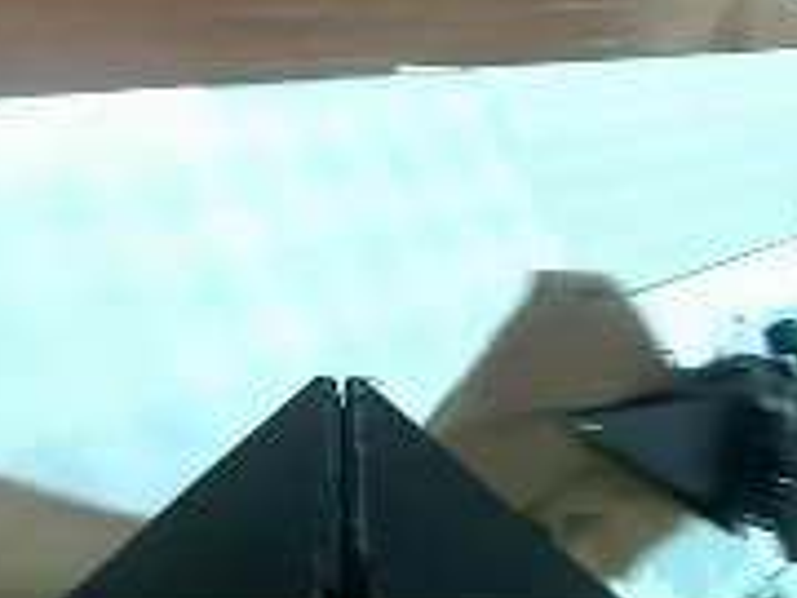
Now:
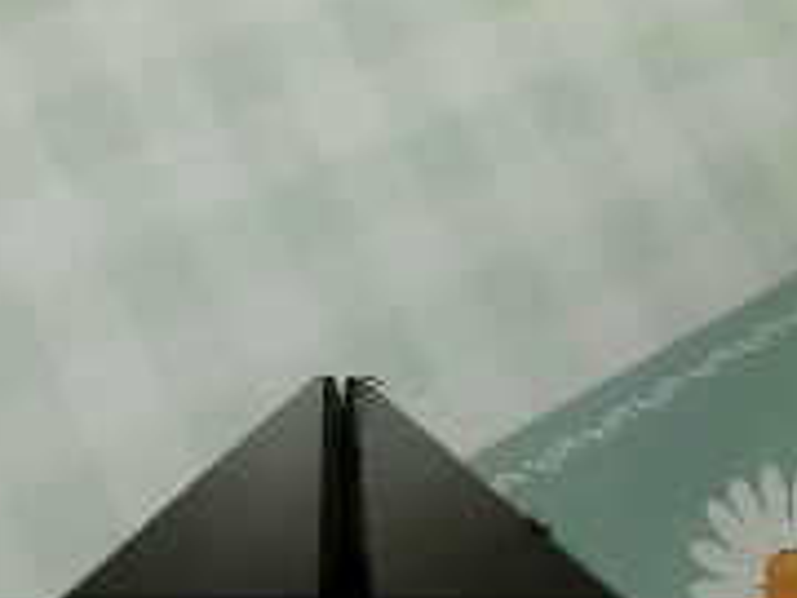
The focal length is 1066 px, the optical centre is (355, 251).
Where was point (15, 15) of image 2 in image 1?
out of view
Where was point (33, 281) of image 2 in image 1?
out of view
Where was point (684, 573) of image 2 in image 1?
out of view
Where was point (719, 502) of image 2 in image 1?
out of view
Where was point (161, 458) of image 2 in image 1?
out of view
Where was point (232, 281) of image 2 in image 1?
out of view
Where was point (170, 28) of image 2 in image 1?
out of view
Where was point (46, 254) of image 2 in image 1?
out of view
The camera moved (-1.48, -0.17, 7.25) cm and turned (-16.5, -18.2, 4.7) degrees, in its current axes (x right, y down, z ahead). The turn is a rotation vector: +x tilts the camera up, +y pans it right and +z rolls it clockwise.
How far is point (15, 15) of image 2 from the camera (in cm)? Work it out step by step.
In image 1: out of view, so can't triangulate
Estimated depth ~ 48.8 cm
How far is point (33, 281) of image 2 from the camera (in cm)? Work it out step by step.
In image 1: out of view, so can't triangulate
Estimated depth ~ 46.0 cm
